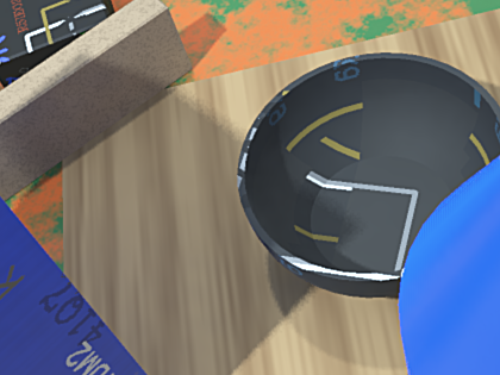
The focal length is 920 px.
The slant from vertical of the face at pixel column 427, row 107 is 25°.
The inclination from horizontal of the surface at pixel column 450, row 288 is 63°.
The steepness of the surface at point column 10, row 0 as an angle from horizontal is 0°.
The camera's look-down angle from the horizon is 54°.
